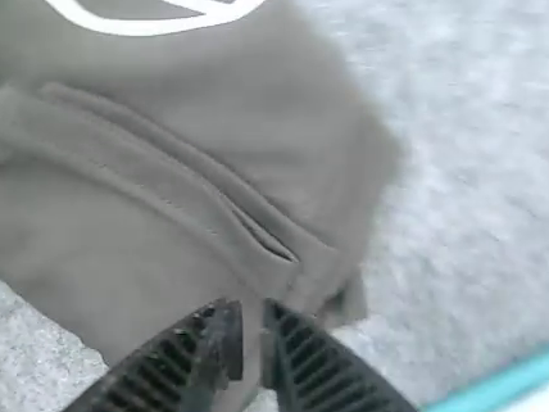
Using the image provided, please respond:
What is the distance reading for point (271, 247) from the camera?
215 millimetres

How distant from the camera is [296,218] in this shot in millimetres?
216

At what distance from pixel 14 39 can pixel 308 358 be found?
0.476ft

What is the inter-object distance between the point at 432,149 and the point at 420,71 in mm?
29

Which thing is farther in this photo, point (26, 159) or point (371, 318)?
point (371, 318)

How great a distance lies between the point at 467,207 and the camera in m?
0.22

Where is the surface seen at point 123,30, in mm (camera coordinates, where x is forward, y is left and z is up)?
(193, 49, 57)

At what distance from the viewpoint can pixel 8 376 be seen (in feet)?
0.72

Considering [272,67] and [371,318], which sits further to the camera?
[371,318]

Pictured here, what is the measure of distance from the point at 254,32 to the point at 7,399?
16.5cm

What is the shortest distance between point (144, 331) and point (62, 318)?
3.0 cm

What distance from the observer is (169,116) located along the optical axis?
202mm

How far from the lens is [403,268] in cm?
22.8

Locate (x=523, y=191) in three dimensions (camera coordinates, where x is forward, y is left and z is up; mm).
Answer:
(226, -96, 5)

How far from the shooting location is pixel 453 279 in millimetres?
232

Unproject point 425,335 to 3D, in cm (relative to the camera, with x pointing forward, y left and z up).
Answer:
(23.6, -6.2, -5.3)

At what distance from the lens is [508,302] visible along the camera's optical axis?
0.778 ft

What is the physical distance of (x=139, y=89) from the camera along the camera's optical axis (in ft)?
0.65

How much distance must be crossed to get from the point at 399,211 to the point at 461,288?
4.3 centimetres

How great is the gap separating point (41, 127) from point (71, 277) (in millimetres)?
53

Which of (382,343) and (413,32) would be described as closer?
(413,32)
